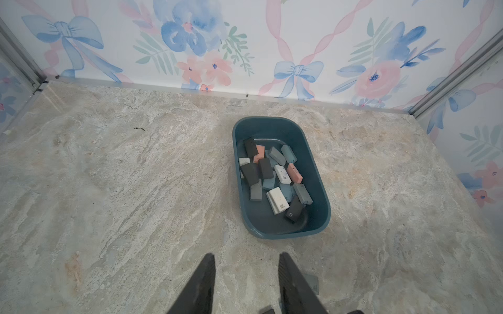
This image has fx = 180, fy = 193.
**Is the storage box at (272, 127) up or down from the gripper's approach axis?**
Down.

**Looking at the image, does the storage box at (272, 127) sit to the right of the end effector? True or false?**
True.

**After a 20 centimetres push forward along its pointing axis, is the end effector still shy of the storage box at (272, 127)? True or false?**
True.

